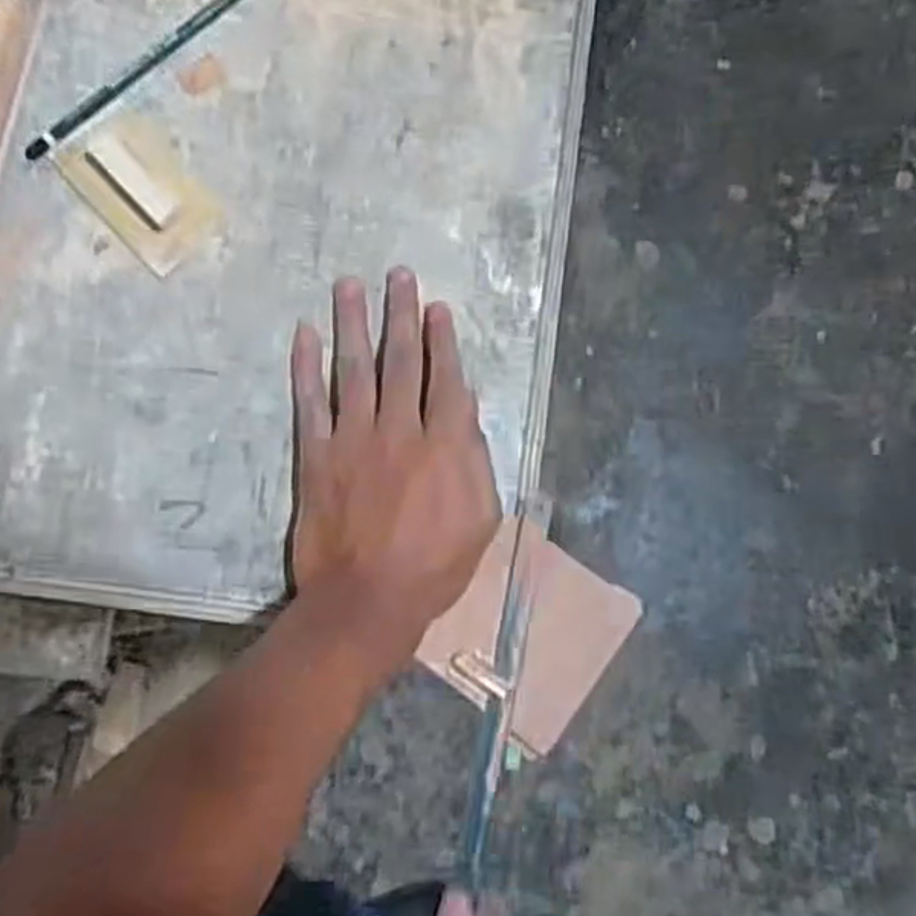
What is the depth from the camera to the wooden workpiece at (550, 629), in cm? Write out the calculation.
Edge pixels: (617, 585), (508, 743)
True size across the line of sight ≈ 8.9 cm
Size in pixels = sqrt((617 - 508)^2 + (743 - 585)^2) = 192 px
Focal length ≈ 1000 px
Depth = focal length * true size / size in pixels = 1000 * 8.9 / 192 = 46.4 cm
